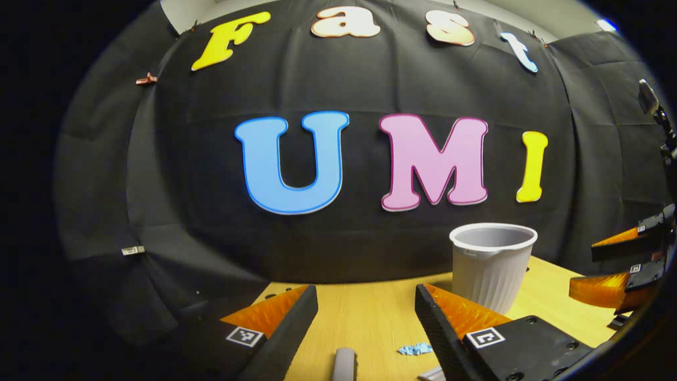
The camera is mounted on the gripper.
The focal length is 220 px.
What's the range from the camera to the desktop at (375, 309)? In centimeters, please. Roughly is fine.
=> 49 centimeters from the camera.
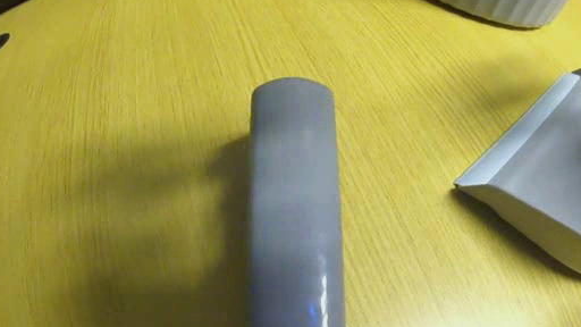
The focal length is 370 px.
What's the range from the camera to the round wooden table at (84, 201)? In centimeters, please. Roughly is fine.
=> 17 centimeters from the camera.
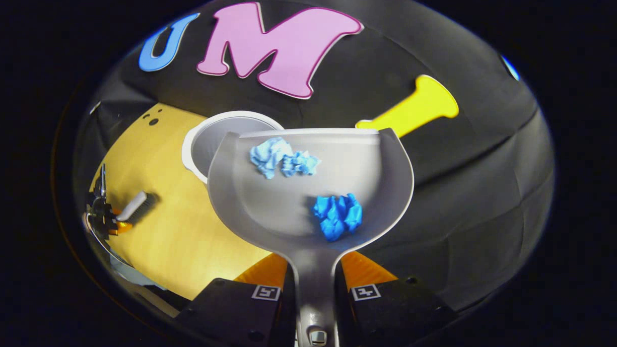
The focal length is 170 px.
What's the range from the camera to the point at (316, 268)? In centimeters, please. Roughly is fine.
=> 9 centimeters from the camera.
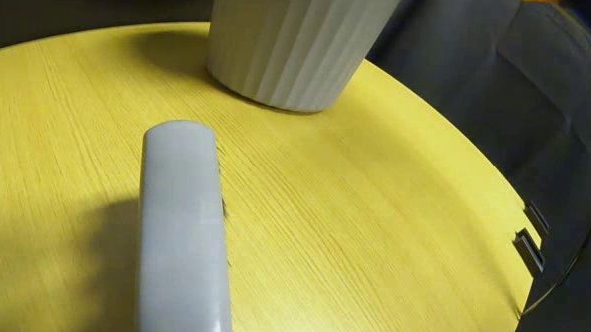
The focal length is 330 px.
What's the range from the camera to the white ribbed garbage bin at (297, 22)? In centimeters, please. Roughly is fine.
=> 22 centimeters from the camera.
